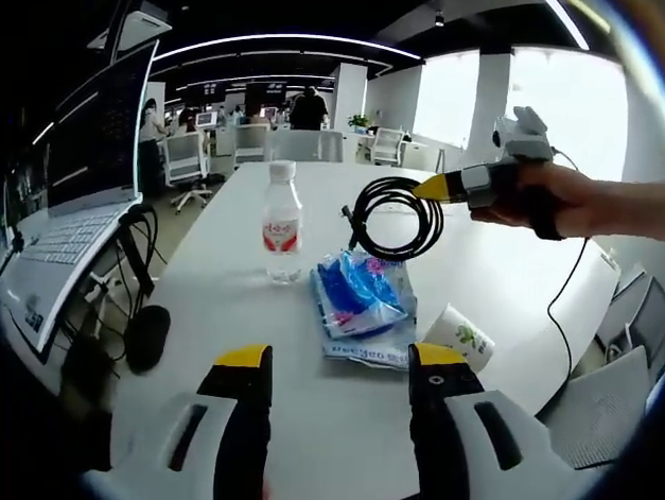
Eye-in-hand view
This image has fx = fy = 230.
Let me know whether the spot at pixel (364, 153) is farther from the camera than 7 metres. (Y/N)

N.

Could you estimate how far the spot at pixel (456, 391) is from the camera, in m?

Roughly 0.064 metres.

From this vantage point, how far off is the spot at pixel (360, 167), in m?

Roughly 1.040 metres.

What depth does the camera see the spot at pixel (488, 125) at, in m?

It's 2.175 metres away.

